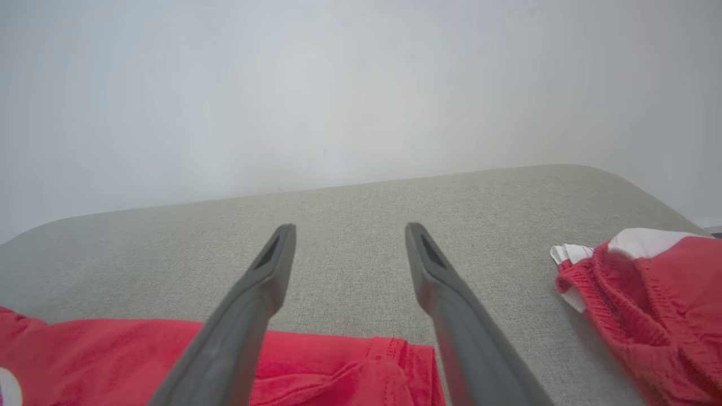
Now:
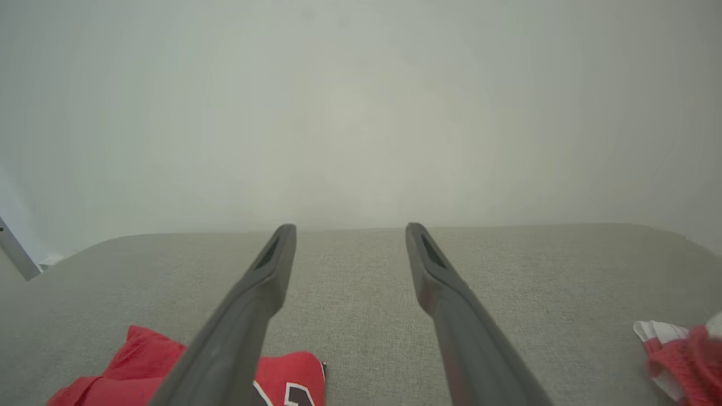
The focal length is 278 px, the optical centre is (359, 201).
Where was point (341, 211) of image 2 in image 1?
[290, 174]
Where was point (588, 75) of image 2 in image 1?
[523, 17]
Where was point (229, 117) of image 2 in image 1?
[154, 79]
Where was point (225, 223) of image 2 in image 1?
[170, 198]
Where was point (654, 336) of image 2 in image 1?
[567, 258]
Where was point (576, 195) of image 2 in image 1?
[516, 141]
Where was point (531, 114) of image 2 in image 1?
[470, 60]
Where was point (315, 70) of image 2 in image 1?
[243, 20]
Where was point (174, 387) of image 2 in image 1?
on the gripper
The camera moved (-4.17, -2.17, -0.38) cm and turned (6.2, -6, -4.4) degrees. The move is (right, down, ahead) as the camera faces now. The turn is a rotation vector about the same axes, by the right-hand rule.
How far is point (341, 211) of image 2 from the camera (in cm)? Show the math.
Same point in image 1: (290, 174)
Lens distortion: small
Without the rotation = (290, 174) rotated by (-6.2, 6, 4.4) degrees = (322, 200)
Disparity in x = 322 - 341 = -19 px
Pixels from centre = 322 - 359 = -37 px
Depth = (focal length * move right - pixels from centre * move ahead) / disparity = (278 * (-4.17) - (-37) * (-0.38)) / (-19) = (-1159.26 - 14.06) / (-19) = -1173.32 / (-19) = 61.8 cm
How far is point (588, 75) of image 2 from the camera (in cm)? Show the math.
Same point in image 1: (523, 17)
Lens distortion: too large to triangulate
Depth: about 43.0 cm
